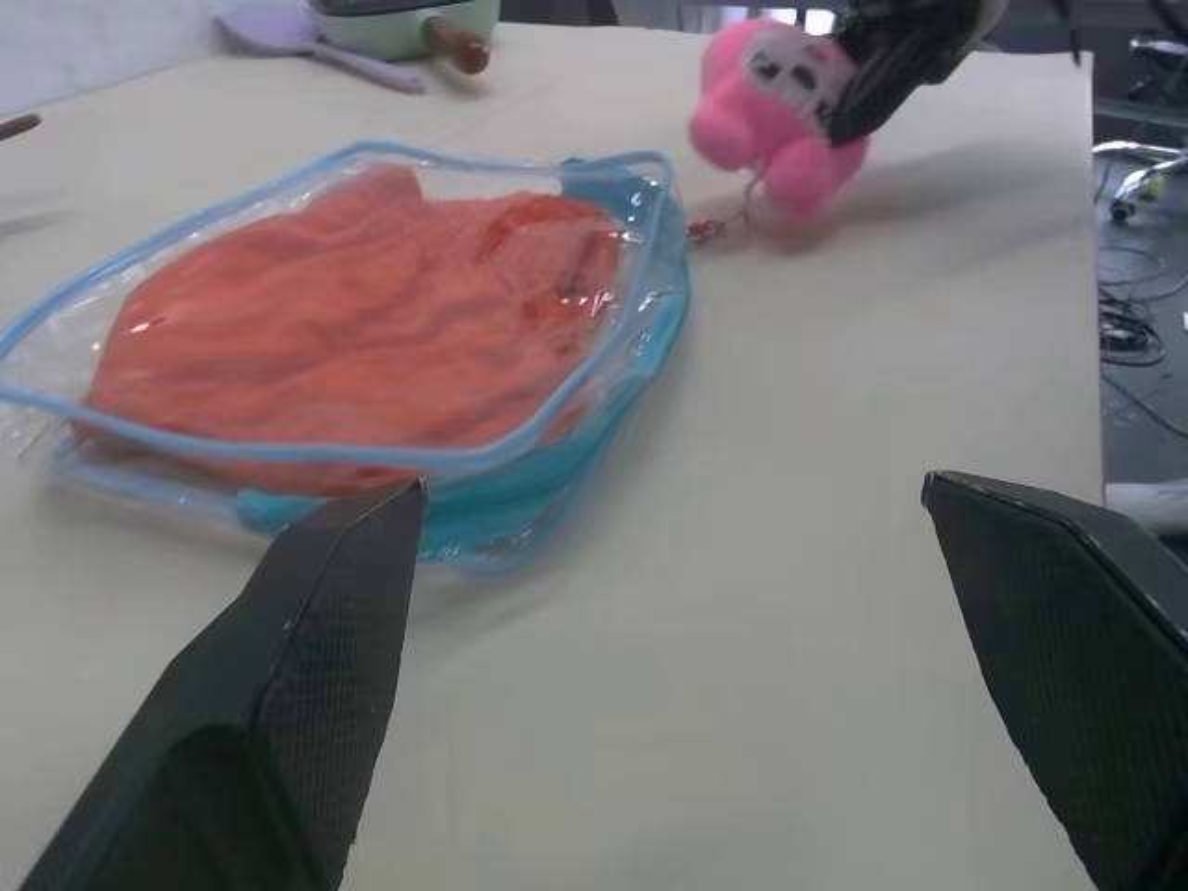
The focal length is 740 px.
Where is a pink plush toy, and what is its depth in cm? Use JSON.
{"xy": [773, 78], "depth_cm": 33.2}
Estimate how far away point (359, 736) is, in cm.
7.4
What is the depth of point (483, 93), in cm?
62.4
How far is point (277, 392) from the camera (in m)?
0.235
